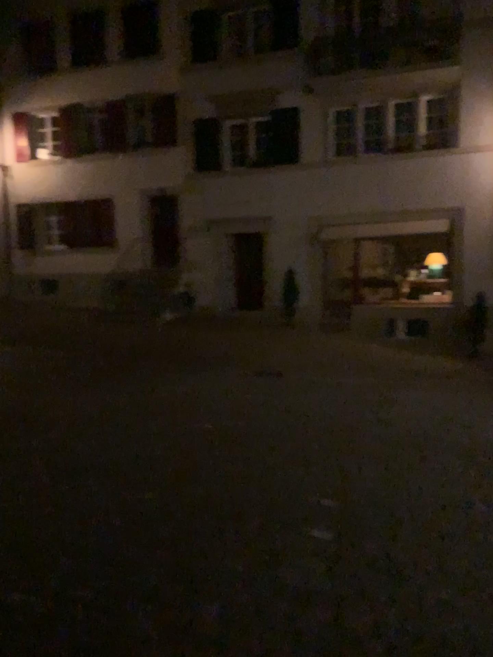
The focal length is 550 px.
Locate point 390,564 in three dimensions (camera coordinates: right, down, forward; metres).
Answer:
(0.79, 1.33, 3.03)

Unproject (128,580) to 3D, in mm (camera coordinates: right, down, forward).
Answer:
(-579, 1280, 2742)

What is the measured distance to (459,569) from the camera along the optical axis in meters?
3.02

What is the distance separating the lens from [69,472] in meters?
4.03

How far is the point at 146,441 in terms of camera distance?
4812 mm

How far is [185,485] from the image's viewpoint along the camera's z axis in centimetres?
397

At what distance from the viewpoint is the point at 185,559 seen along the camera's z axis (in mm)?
2959

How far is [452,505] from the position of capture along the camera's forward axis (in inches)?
152

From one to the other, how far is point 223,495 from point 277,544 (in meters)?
0.73

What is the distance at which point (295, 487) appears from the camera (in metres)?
4.03

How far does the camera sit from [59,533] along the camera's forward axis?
317 centimetres

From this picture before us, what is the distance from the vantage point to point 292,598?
266 cm

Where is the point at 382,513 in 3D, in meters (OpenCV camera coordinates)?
(0.91, 1.27, 3.67)

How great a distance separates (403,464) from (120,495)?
2326 millimetres
